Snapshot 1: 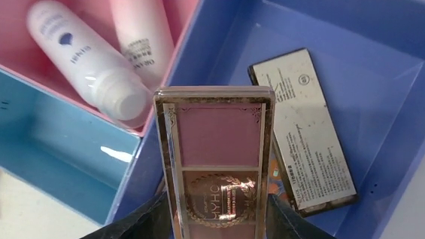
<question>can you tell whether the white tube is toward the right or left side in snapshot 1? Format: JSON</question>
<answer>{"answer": "left"}</answer>
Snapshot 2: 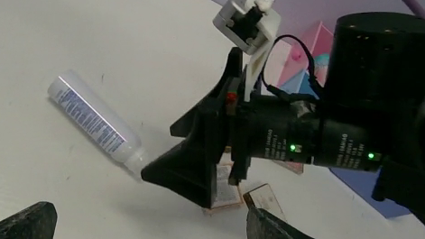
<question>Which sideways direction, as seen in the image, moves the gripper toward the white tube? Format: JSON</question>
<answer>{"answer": "left"}</answer>
